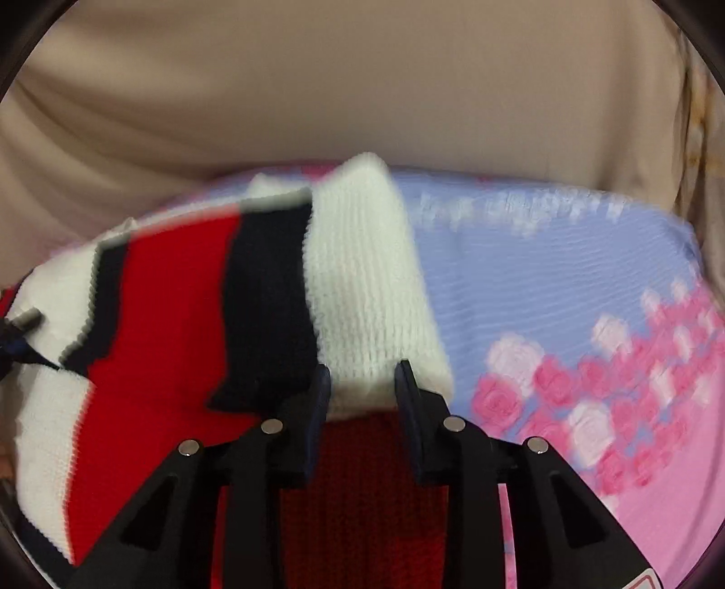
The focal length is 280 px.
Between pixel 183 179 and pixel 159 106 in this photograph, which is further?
pixel 183 179

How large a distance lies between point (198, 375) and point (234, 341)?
1.24 inches

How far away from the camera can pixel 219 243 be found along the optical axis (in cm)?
18.5

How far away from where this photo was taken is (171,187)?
27.5 cm

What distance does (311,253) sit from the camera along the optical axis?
16.1 centimetres

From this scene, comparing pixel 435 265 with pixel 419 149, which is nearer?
pixel 435 265

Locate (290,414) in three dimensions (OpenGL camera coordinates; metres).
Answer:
(-0.023, -0.037, -0.086)

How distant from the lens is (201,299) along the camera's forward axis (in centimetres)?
16.2

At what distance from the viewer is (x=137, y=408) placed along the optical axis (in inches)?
5.10

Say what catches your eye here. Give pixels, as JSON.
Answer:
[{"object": "bed sheet", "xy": [567, 281]}]

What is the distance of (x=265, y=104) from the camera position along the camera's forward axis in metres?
0.200

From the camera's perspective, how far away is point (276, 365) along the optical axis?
0.437 ft

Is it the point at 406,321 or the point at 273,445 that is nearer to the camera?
the point at 273,445

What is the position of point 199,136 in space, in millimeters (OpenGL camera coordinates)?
(-170, 173, -224)

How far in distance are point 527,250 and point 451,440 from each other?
15.7 cm

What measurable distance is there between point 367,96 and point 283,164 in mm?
112

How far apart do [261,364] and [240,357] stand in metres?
0.016

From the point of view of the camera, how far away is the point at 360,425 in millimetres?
130
